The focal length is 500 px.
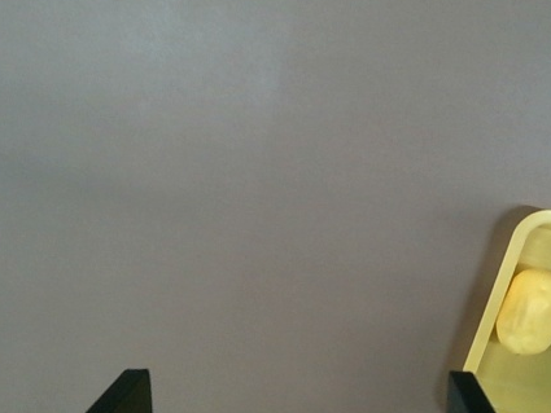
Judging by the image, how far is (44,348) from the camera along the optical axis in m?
0.649

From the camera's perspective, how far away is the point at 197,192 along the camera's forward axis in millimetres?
576

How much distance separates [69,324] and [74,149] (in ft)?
0.698

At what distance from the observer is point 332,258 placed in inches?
21.92

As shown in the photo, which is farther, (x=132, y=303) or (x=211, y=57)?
(x=132, y=303)

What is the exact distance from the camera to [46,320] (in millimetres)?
642

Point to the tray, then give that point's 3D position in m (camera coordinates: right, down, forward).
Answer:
(485, 338), at (0.227, 0.143, 0.518)

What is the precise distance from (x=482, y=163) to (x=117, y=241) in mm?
420

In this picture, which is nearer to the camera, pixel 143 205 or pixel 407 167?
pixel 407 167

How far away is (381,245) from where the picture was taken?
1.783 feet

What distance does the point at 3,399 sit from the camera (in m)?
0.674

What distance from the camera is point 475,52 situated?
19.38 inches

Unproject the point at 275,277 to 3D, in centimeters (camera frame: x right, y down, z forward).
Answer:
(0.1, 8.1, 57.3)

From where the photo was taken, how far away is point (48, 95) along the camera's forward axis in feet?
1.948

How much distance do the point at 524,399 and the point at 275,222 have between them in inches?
13.67

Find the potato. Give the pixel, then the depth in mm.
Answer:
[533, 311], 481 mm

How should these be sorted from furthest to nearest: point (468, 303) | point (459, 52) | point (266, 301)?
point (266, 301), point (468, 303), point (459, 52)

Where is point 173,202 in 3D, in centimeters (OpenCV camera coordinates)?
(-11.4, -0.4, 58.4)

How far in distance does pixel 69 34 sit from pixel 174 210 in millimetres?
223
